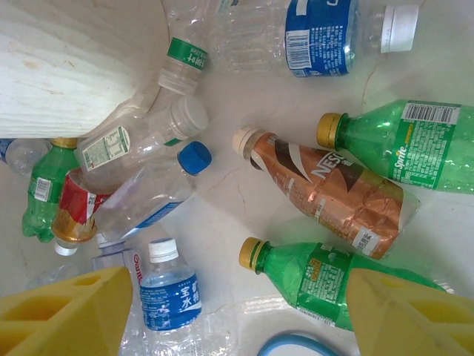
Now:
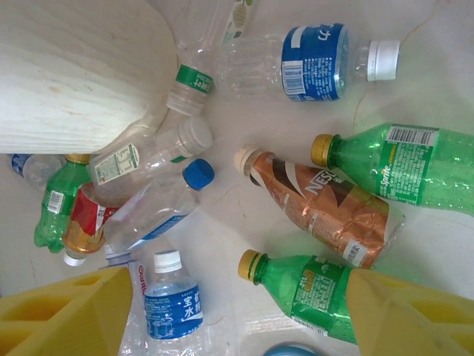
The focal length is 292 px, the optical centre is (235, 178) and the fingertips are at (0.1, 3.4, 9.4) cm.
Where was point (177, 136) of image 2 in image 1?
[170, 116]
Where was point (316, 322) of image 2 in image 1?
[323, 314]
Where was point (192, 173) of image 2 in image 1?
[187, 156]
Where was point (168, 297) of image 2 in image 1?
[164, 287]
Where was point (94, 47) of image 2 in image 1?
[74, 16]
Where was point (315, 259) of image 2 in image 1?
[320, 247]
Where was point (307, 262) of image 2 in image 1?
[313, 250]
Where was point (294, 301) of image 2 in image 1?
[300, 292]
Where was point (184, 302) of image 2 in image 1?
[181, 293]
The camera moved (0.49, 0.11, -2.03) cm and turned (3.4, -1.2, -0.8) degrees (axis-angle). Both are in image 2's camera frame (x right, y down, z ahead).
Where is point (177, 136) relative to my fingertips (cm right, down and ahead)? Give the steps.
Match in image 1: (170, 116)
Lens distortion: small
Corrected for the turn = (170, 116) rotated by (-3.4, 1.2, 0.8) degrees = (178, 133)
Parallax in y = 133 − 136 = -3 px, too small to triangulate
Depth by eye ≈ 31.7 cm
Right of the camera = (x − centre x) × depth ÷ focal length = (177 − 235) × 31.7 ÷ 292 = -6.3 cm
Down from the camera = (y − centre y) × depth ÷ focal length = (136 − 178) × 31.7 ÷ 292 = -4.6 cm
From the fingertips = (right, down, depth) − fingertips = (-6.3, -4.6, 31.7) − (0.1, 3.4, 9.4) = (-6.4, -8.0, 22.3) cm
Between the fingers? no
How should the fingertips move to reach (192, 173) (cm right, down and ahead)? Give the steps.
Match in image 1: (187, 156)
Lens distortion: small
Corrected for the turn = (187, 156) rotated by (-3.4, 1.2, 0.8) degrees = (194, 173)
Parallax in x = 194 − 192 = 2 px, too small to triangulate
Depth by eye ≈ 31.4 cm
Right of the camera = (x − centre x) × depth ÷ focal length = (192 − 235) × 31.4 ÷ 292 = -4.6 cm
Down from the camera = (y − centre y) × depth ÷ focal length = (173 − 178) × 31.4 ÷ 292 = -0.5 cm
From the fingertips = (right, down, depth) − fingertips = (-4.6, -0.5, 31.4) − (0.1, 3.4, 9.4) = (-4.7, -3.9, 22.0) cm
Between the fingers? no
